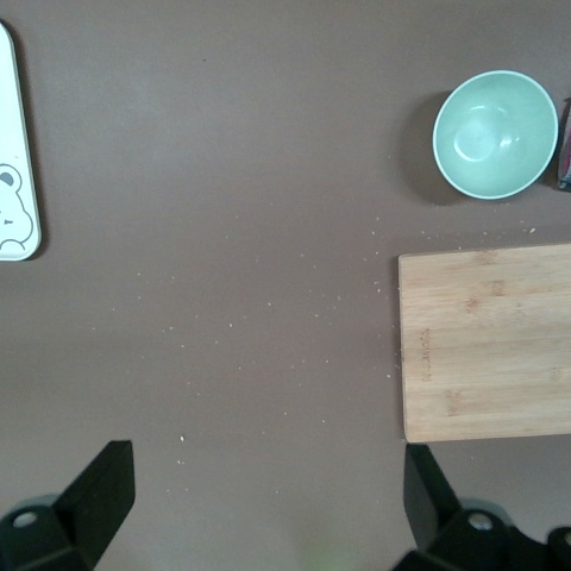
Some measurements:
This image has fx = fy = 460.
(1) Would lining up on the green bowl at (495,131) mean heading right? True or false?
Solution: true
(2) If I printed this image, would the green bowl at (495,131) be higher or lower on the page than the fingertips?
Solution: In the image, the green bowl at (495,131) appears higher than the fingertips.
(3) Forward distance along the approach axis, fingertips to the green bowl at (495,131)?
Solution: 13.2 inches from the fingertips.
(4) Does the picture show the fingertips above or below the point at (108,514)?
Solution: The fingertips appear above the point at (108,514) in the picture.
